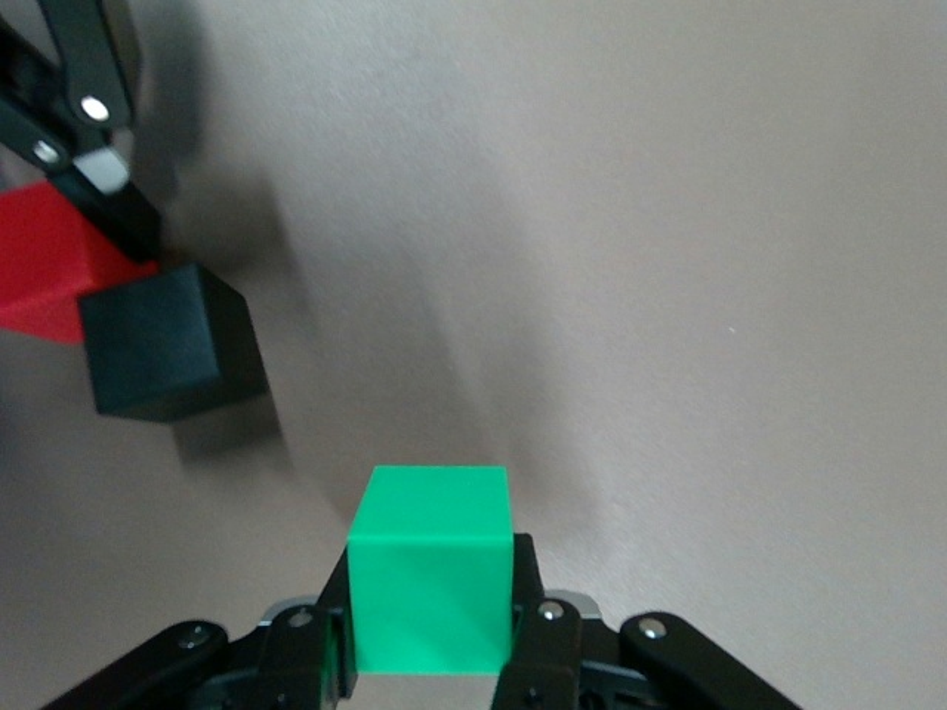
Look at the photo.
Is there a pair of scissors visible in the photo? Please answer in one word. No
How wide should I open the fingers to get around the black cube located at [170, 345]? 0.046 meters
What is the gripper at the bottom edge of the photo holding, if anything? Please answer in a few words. A green cube
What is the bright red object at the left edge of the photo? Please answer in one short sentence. It is a red cube.
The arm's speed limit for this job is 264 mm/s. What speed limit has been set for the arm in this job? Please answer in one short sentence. The arm's speed limit is 264 mm/s.
